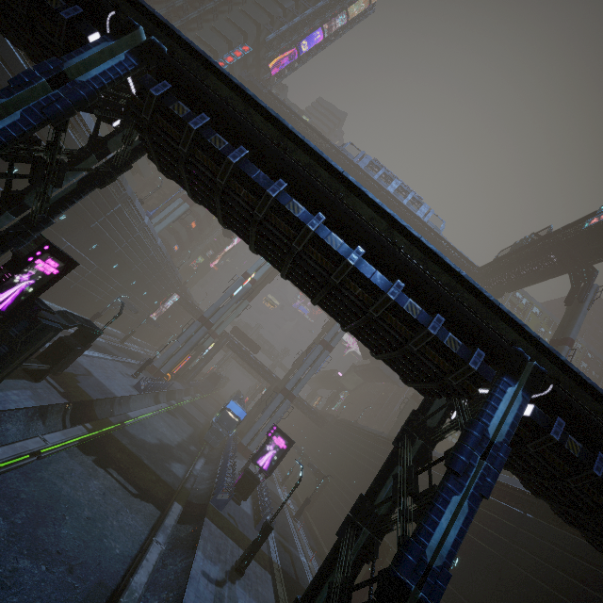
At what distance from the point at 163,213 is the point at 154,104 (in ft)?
138

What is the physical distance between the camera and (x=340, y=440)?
4866 cm

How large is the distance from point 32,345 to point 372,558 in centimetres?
1516

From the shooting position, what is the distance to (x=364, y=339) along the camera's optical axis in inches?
368

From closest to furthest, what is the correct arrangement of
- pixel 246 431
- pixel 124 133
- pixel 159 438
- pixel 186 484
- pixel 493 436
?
pixel 493 436 → pixel 124 133 → pixel 186 484 → pixel 159 438 → pixel 246 431

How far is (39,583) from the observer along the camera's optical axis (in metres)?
8.80

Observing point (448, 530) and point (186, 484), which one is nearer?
point (448, 530)

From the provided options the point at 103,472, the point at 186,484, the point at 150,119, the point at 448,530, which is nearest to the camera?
the point at 448,530

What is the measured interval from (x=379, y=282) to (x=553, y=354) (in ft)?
15.1

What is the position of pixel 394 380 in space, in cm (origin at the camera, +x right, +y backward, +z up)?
(1796, -5834, -1522)

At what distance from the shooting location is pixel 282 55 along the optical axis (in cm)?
5412

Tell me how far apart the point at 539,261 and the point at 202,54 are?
43796 millimetres

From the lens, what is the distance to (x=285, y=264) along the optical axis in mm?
8805

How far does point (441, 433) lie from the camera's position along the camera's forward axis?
941cm

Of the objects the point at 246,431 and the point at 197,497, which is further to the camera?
the point at 246,431

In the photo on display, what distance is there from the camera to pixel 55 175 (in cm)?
834

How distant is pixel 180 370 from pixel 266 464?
31.5 metres

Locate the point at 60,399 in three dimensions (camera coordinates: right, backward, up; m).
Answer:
(-13.07, -16.38, -5.30)

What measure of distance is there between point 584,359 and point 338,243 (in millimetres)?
86891

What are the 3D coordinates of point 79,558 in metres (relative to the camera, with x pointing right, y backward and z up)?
(-7.72, -10.49, -8.93)

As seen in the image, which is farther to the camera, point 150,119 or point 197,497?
point 197,497

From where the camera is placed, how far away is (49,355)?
16.3m

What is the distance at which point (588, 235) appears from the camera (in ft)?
106
